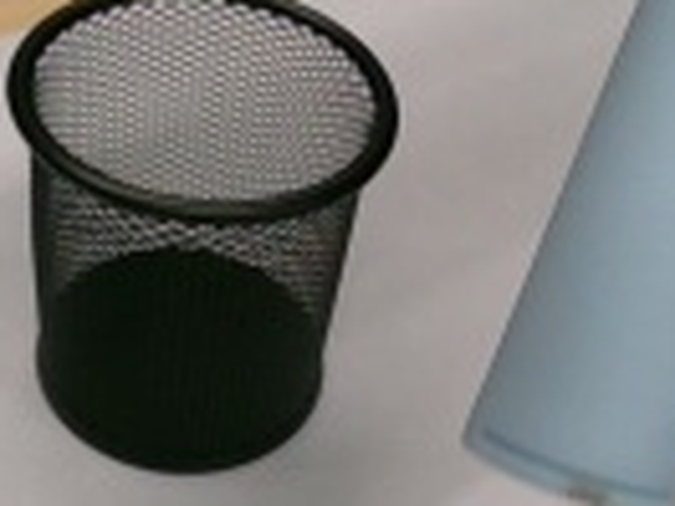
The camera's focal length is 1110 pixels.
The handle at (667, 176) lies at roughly 142 mm from the camera.
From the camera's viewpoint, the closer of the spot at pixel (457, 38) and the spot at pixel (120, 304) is the spot at pixel (120, 304).
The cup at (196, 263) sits 246 mm from the camera.
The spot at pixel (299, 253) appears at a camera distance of 255 mm.
